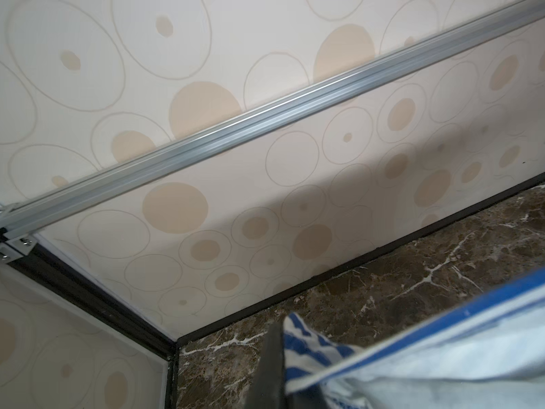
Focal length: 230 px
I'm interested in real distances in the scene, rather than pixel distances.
Straight-line distance, the spot at pixel <149, 78> to the spot at pixel <147, 38>: 0.040 meters.
Along the optical axis, the spot at pixel <61, 300> lies beyond the spot at pixel <149, 78> by 0.111 meters.
Comparing how far the spot at pixel <203, 59> and the spot at pixel <314, 82> are from the camera, the nearer is the spot at pixel <203, 59>.
The distance from the camera to the spot at pixel <511, 273> is 0.463 meters.
In camera coordinates, the spot at pixel <147, 38> has a depth of 0.275 meters.
The depth of the spot at pixel <95, 164> is 0.337 meters.
The spot at pixel <61, 300> and the spot at pixel <314, 82> are 0.538 meters apart.
